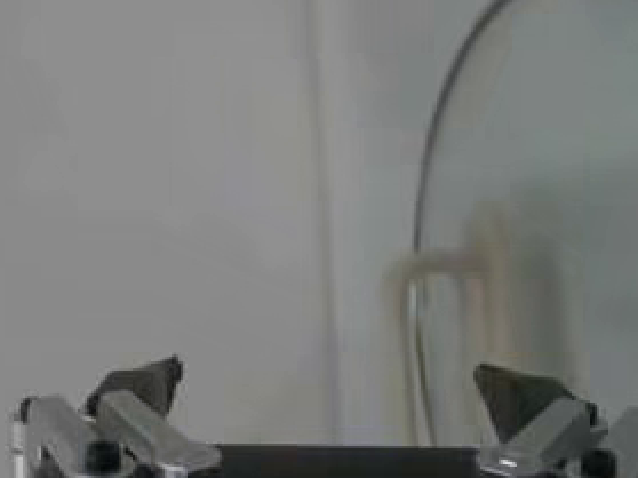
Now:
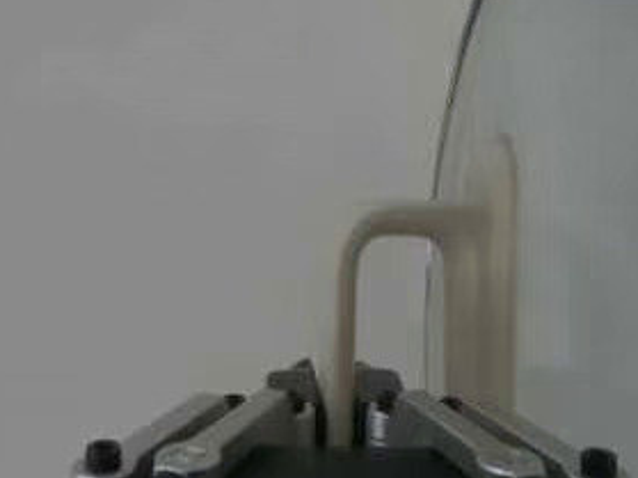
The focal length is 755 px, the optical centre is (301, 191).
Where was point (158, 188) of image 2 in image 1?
[17, 287]
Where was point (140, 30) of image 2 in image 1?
out of view
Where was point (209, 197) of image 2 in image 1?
[64, 293]
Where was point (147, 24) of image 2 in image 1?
[4, 139]
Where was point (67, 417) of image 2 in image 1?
out of view
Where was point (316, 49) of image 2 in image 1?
[158, 158]
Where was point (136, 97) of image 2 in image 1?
out of view
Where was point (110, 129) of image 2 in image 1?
out of view
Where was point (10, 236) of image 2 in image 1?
out of view
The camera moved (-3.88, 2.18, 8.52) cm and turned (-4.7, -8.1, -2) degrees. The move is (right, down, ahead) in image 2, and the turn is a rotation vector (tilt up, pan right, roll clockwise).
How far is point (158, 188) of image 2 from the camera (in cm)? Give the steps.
Same point in image 1: (17, 287)
Lens distortion: small
Without the rotation = (17, 287) rotated by (4.7, 8.1, 2) degrees = (133, 214)
Shift in y = 214 - 188 = 26 px
Pixels from centre = 214 - 191 = 23 px
Depth = (focal length * move down - pixels from centre * move ahead) / shift = (755 * 2.18 - 23 * 8.52) / 26 = (1645.9 - 195.96) / 26 = 1449.94 / 26 = 55.8 cm
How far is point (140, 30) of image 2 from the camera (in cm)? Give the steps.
Same point in image 1: out of view, so can't triangulate
Depth by eye ~ 54.6 cm
